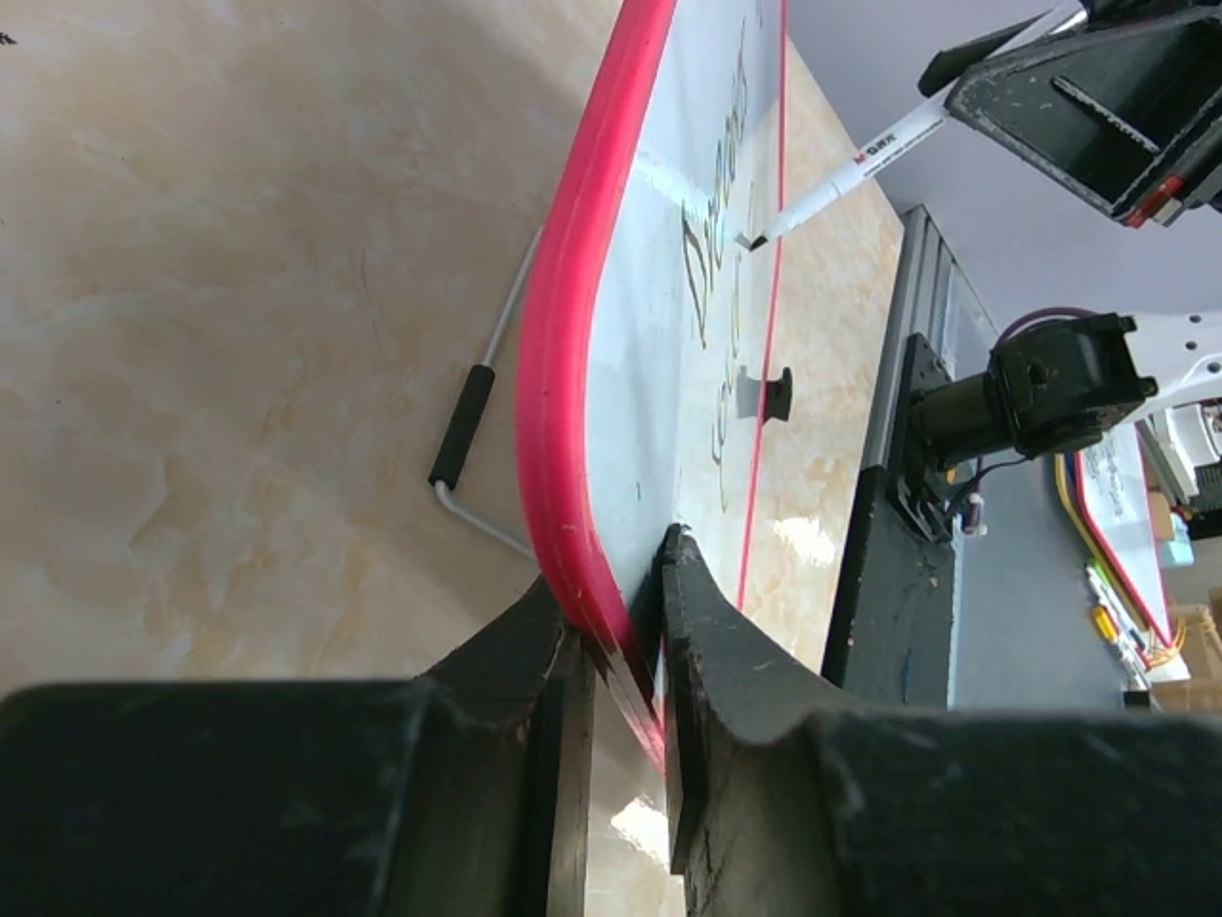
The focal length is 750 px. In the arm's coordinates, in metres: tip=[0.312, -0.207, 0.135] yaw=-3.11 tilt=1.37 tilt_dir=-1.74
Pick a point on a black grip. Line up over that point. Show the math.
Black grip: at (463, 430)
Where the gripper would land: (366, 637)
Offset right in the picture: about 0.023 m
Offset up in the picture: about 0.077 m
Picture right, in the arm's axes = (cos(yaw), sin(yaw)) = (cos(-3.11), sin(-3.11)) = (-1.000, -0.032)
Picture up, in the arm's axes = (-sin(yaw), cos(yaw)) = (0.032, -1.000)
Move = offset right * picture right + offset up * picture up = 0.023 * (-1.000, -0.032) + 0.077 * (0.032, -1.000) = (-0.021, -0.078) m
Target = tip + move = (0.312, -0.207) + (-0.021, -0.078) = (0.291, -0.285) m
Length of the move = sqrt((-0.021)^2 + (-0.078)^2) = 0.081 m
Lined up before moving (within 0.02 m)? 0.081 >= 0.02, so no
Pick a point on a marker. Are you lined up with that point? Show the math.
Marker: at (850, 170)
Where the gripper would land: (366, 637)
Offset right in the picture: about 0.093 m
Offset up in the picture: about 0.154 m
Picture right, in the arm's axes = (cos(yaw), sin(yaw)) = (cos(-3.11), sin(-3.11)) = (-1.000, -0.032)
Picture up, in the arm's axes = (-sin(yaw), cos(yaw)) = (0.032, -1.000)
Move = offset right * picture right + offset up * picture up = 0.093 * (-1.000, -0.032) + 0.154 * (0.032, -1.000) = (-0.088, -0.157) m
Target = tip + move = (0.312, -0.207) + (-0.088, -0.157) = (0.224, -0.364) m
Length of the move = sqrt((-0.088)^2 + (-0.157)^2) = 0.180 m
Lined up (within 0.02 m)? 0.180 >= 0.02, so no
